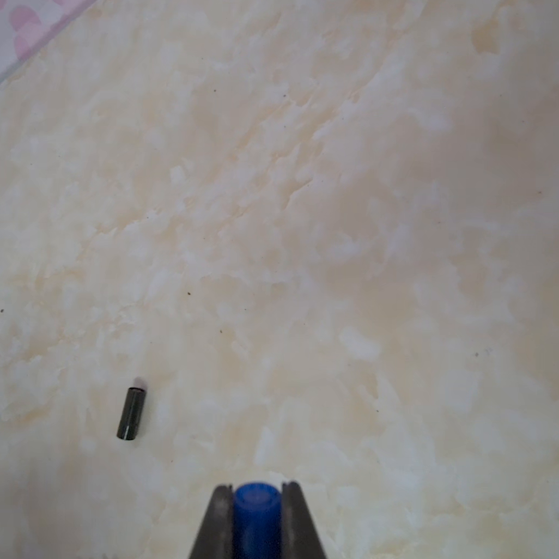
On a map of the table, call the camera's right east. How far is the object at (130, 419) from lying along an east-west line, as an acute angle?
~78 degrees

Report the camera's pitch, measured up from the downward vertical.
~22 degrees

